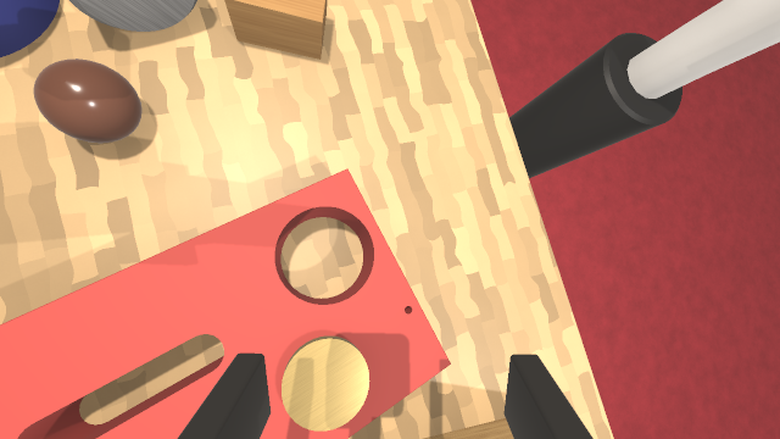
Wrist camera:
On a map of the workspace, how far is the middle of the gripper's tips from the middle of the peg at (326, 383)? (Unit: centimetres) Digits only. 2.9
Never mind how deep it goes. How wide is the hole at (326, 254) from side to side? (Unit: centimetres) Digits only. 5.4
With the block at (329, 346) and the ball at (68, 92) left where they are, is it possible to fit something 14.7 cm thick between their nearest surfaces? no
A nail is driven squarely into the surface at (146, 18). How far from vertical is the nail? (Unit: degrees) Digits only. 90
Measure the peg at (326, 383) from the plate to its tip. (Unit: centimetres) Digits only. 0.7
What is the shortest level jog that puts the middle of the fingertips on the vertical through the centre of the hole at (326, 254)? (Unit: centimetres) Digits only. 3.9
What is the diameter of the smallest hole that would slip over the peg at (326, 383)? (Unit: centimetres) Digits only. 4.3
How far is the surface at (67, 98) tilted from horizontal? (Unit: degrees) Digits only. 23
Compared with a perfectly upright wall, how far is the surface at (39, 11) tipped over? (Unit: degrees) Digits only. 5
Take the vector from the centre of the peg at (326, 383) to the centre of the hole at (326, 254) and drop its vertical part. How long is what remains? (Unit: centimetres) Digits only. 6.5
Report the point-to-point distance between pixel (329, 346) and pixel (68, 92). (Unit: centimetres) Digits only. 17.8
